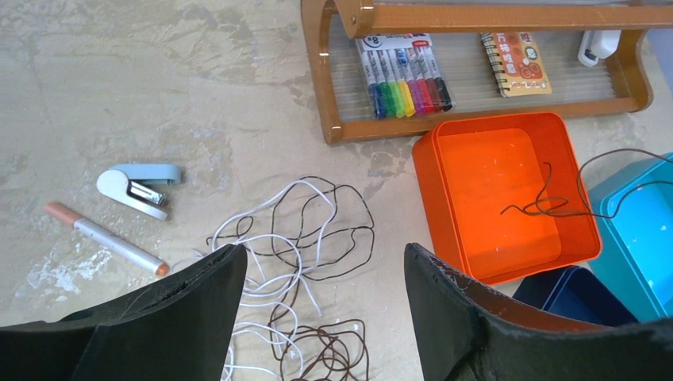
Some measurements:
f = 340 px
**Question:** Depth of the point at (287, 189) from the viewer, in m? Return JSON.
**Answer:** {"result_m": 0.38}

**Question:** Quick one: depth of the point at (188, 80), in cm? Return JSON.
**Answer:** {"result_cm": 38}

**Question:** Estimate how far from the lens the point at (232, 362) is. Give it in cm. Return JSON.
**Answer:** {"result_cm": 33}

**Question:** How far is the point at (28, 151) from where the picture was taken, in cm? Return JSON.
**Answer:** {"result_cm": 33}

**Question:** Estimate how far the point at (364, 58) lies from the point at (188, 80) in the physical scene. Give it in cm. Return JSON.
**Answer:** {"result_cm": 20}

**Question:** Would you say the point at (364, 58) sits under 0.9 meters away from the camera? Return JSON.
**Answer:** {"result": true}

